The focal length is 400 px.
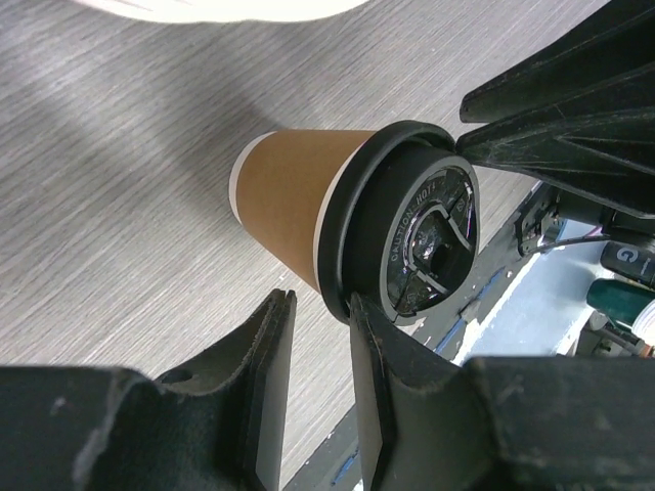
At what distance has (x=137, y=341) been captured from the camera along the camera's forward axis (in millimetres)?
206

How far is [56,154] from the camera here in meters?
0.16

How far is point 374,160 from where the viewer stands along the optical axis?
5.33 inches

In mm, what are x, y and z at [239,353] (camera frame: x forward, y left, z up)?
(86, 19, -23)

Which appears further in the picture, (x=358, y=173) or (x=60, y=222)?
(x=60, y=222)

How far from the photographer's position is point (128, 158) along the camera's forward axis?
0.576ft

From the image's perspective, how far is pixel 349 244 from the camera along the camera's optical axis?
13.9 centimetres

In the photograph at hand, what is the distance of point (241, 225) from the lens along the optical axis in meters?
0.23

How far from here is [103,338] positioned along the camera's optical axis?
0.19m

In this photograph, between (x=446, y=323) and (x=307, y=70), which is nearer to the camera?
(x=307, y=70)

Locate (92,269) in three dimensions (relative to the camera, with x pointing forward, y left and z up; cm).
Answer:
(18.0, 10.7, -1.0)

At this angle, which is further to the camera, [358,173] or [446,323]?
[446,323]

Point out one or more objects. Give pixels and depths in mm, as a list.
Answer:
- black lid (415, 233): 149 mm

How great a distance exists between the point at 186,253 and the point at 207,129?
0.209 ft

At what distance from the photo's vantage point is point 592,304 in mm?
852

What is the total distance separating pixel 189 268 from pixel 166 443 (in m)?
0.18

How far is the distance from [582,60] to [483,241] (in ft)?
1.04

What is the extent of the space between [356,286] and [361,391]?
0.05 m
